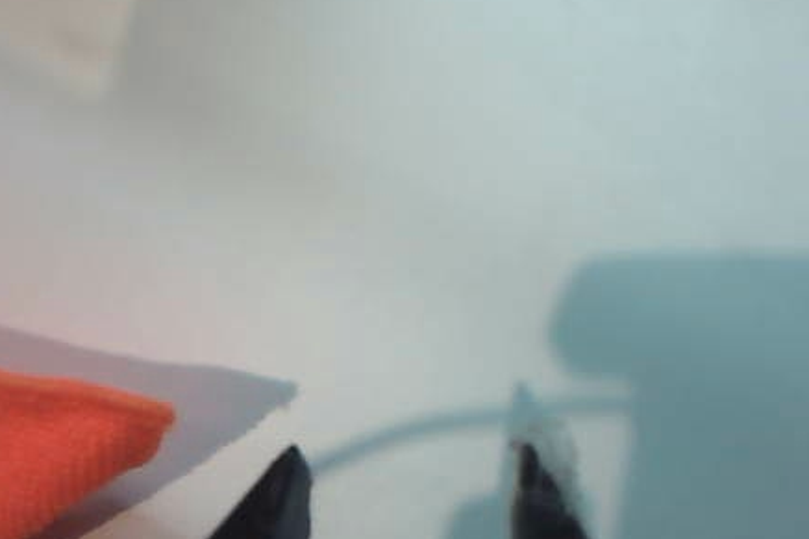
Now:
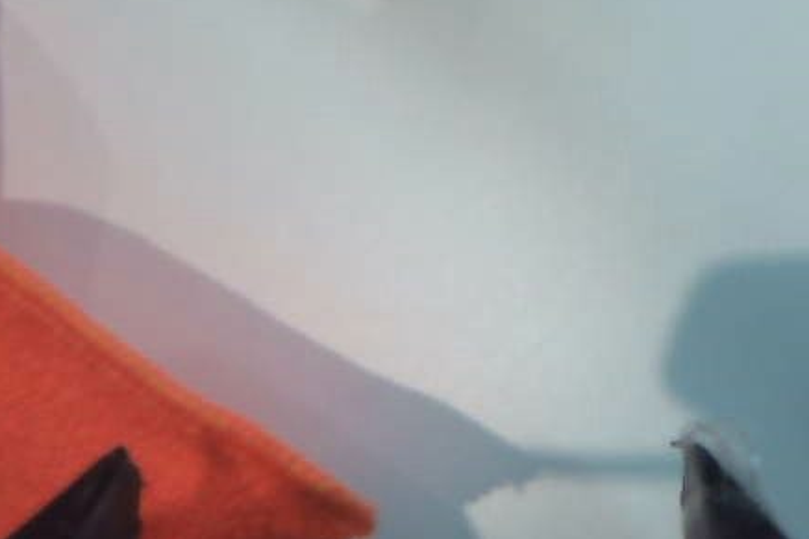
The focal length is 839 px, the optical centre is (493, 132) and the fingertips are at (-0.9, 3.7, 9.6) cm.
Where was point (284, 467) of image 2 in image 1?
[103, 400]
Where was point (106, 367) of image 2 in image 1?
out of view
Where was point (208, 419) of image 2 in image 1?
[42, 388]
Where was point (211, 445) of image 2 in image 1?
[46, 405]
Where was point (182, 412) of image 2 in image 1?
[20, 390]
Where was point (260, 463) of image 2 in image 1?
[86, 405]
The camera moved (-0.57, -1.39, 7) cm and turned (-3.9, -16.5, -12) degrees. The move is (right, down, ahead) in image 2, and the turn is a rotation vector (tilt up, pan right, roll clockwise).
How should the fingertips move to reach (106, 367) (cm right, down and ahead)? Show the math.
Match in image 1: out of view, so can't triangulate
Depth by eye ~ 12.7 cm
Right of the camera = (x - centre x) * depth / focal length = (106 - 493) * 12.7 / 839 = -5.9 cm
Down from the camera = (y - centre y) * depth / focal length = (367 - 132) * 12.7 / 839 = 3.6 cm
From the fingertips = (right, down, depth) - fingertips = (-5.9, 3.6, 12.7) - (-0.9, 3.7, 9.6) = (-5.0, -0.1, 3.1) cm
Between the fingers? no
